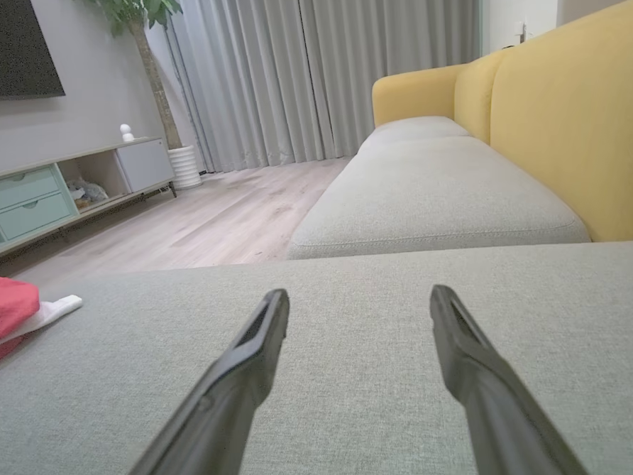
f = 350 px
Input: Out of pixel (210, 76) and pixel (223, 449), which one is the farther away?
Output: pixel (210, 76)
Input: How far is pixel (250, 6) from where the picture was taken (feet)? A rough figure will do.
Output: 12
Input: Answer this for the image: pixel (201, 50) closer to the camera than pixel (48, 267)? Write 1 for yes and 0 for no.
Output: 0
